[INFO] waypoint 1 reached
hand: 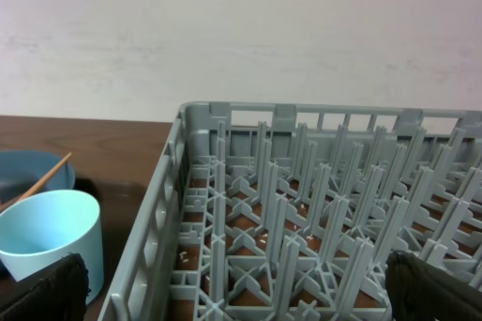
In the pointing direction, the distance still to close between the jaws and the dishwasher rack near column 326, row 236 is 166 mm.
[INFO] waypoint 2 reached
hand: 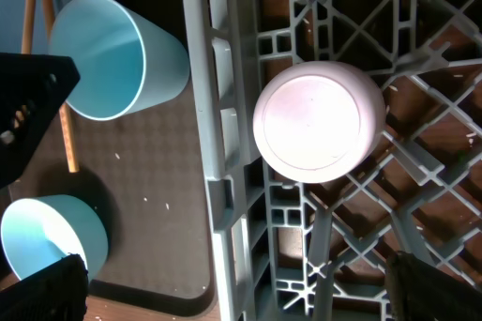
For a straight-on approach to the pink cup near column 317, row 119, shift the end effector 38 mm to the right and 35 mm up.
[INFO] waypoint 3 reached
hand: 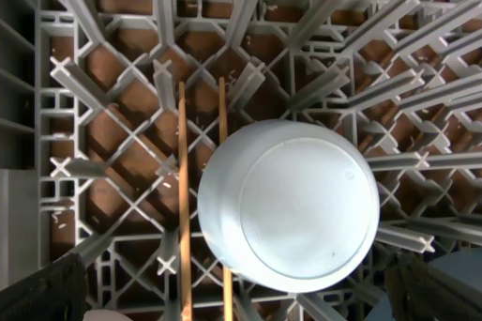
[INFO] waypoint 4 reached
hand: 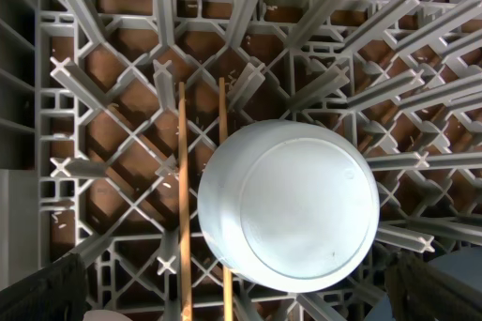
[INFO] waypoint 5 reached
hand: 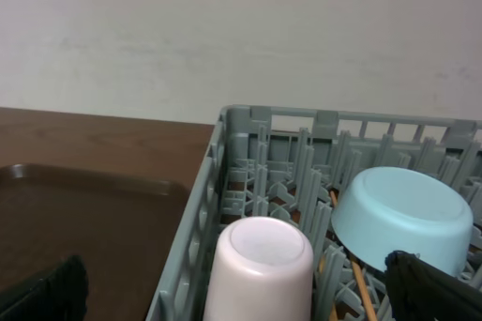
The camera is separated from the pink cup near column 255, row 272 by 155 mm.
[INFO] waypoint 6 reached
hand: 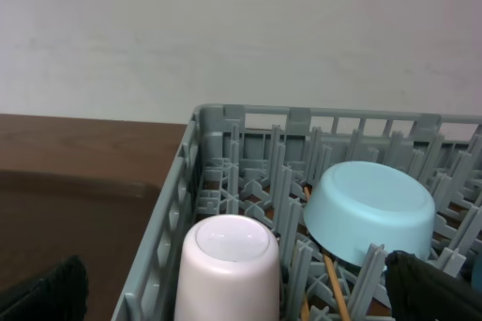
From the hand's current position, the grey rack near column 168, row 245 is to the left.
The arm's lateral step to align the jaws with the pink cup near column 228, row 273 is 1 mm to the left.
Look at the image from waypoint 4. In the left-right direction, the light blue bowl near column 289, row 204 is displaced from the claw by 33 mm to the right.
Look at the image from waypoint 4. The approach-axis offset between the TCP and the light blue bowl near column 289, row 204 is 77 mm.
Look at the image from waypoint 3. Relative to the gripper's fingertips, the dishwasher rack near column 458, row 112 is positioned 212 mm to the right, 1 mm up and 208 mm forward.
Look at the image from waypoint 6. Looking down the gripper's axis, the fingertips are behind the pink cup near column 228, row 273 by 47 mm.
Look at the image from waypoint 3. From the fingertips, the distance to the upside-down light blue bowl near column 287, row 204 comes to 85 mm.
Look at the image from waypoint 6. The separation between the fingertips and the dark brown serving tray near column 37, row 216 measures 353 mm.
